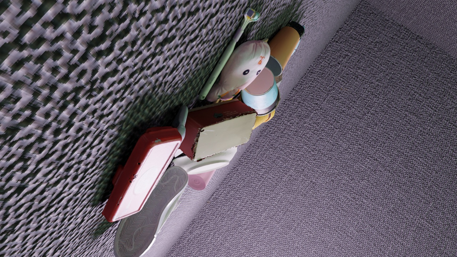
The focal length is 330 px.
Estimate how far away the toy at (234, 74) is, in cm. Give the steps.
Edges: (260, 40), (223, 100)
Physical size ≈ 14.4 cm
Size in the image = √((260 - 223)² + (100 - 40)²) = 70 px
Depth = focal length · physical size / size in the image = 330 · 14.4 / 70 = 67.9 cm
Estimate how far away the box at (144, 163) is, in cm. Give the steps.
Edges: (182, 105), (111, 221)
Physical size ≈ 23.4 cm
Size in the image = √((182 - 111)² + (221 - 105)²) = 136 px
Depth = focal length · physical size / size in the image = 330 · 23.4 / 136 = 56.8 cm
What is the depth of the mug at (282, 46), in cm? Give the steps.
Edges: (293, 27), (268, 68)
Physical size ≈ 12.5 cm
Size in the image = √((293 - 268)² + (68 - 27)²) = 48 px
Depth = focal length · physical size / size in the image = 330 · 12.5 / 48 = 85.9 cm
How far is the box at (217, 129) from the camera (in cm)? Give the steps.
Edges: (184, 137), (255, 119)
Physical size ≈ 14.8 cm
Size in the image = √((255 - 184)² + (137 - 119)²) = 73 px
Depth = focal length · physical size / size in the image = 330 · 14.8 / 73 = 66.9 cm
